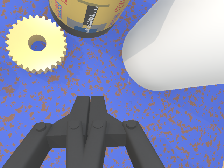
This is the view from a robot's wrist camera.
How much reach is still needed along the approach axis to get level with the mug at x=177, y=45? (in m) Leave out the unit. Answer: 0.007
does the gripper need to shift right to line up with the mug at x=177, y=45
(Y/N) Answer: Y
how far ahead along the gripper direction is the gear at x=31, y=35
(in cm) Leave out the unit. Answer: 5.8
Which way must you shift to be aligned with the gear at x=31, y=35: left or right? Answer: left
